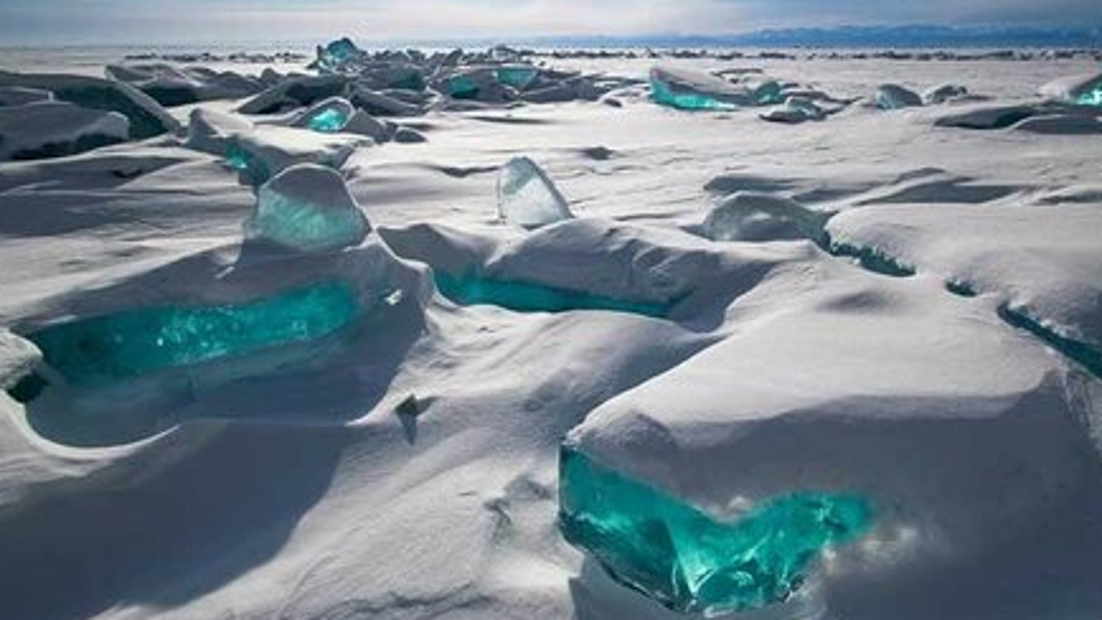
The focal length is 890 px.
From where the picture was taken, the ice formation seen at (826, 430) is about 6.1 ft away.
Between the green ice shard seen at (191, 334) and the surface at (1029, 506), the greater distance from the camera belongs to the green ice shard seen at (191, 334).
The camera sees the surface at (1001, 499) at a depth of 6.1 ft.
